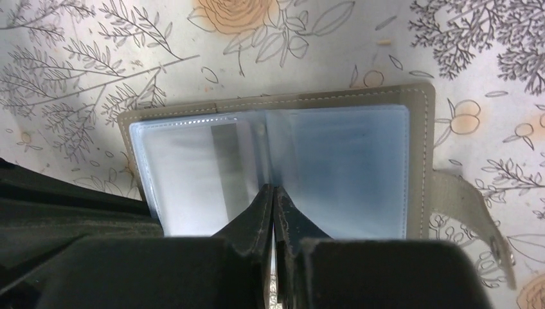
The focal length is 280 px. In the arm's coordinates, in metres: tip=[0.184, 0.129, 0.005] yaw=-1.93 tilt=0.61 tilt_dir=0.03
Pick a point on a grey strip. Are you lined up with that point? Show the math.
Grey strip: pixel (227, 161)
Spot straight below the gripper: (275, 188)
Gap right in the image ~ -0.027 m
Gap up in the image ~ 0.015 m
Image right, in the arm's axes = (cos(yaw), sin(yaw)) = (cos(-1.93), sin(-1.93)) = (-0.352, -0.936)
Image up, in the arm's axes = (-sin(yaw), cos(yaw)) = (0.936, -0.352)
Move = gap right * image right + gap up * image up = -0.027 * (-0.352, -0.936) + 0.015 * (0.936, -0.352) = (0.024, 0.020) m
New position = tip + move = (0.184, 0.129) + (0.024, 0.020) = (0.208, 0.149) m
Distance to move = sqrt(0.024**2 + 0.020**2) = 0.031 m
Lined up (within 0.02 m)? 0.031 >= 0.02, so no
